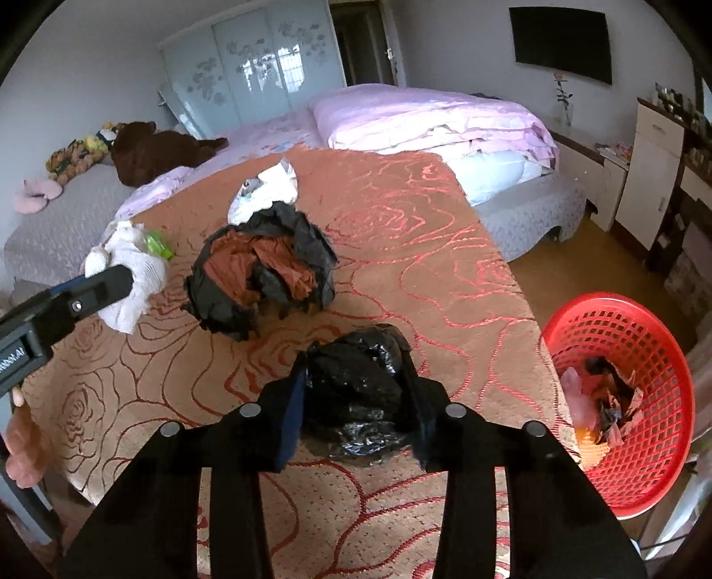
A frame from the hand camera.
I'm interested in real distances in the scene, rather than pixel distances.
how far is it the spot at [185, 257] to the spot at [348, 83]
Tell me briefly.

roughly 12.3 ft

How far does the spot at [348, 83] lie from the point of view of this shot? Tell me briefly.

9.3 ft or so.

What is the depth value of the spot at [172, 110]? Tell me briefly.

About 7.1 ft.

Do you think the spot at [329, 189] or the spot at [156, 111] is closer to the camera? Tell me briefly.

The spot at [329, 189] is nearer.

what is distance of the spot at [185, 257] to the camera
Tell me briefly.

About 0.8 ft.

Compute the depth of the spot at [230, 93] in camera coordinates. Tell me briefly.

8.2 ft or so.

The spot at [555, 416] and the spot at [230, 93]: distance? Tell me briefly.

Best guess: 12.7 ft.

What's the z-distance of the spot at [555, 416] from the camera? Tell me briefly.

The spot at [555, 416] sits about 0.3 ft away.

